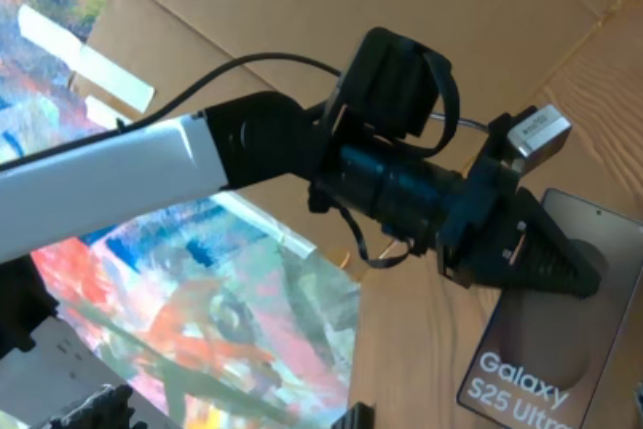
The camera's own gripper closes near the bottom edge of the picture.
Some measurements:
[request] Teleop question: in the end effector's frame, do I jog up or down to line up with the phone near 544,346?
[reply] down
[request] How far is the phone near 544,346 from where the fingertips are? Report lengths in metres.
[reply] 0.258
